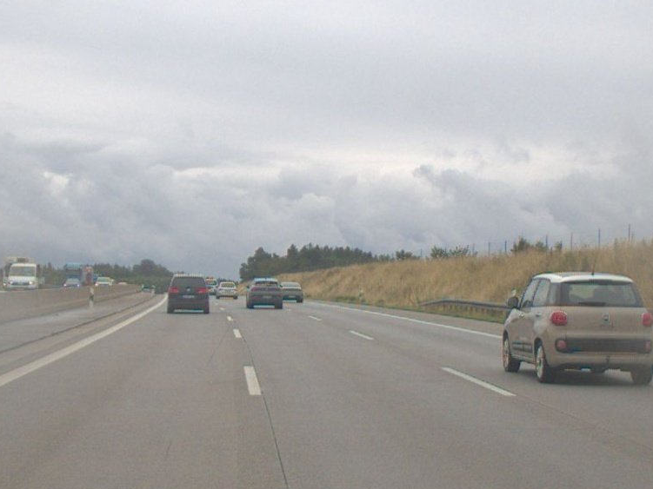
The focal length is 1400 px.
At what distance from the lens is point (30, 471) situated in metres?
11.0

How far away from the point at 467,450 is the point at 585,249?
59546 mm

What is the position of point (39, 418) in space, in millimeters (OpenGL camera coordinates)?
(-3162, -1820, -15367)

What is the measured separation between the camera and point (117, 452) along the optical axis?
40.7 feet

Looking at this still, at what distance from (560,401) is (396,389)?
2.64 meters

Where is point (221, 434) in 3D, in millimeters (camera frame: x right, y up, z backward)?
(-1049, -1811, -13982)

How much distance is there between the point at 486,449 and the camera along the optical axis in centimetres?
1293

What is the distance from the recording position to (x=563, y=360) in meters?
20.4

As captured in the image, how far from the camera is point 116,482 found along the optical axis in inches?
417

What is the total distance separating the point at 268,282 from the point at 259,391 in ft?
181

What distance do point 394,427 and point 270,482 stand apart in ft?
14.0

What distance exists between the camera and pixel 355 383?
20.8m

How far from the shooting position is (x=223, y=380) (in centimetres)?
2121

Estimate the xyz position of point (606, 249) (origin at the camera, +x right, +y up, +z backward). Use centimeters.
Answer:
(1393, -25, -7004)

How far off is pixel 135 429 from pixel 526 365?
32.9ft

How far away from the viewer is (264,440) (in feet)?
43.8

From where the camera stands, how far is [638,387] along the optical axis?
2091cm

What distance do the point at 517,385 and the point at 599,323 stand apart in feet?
6.42
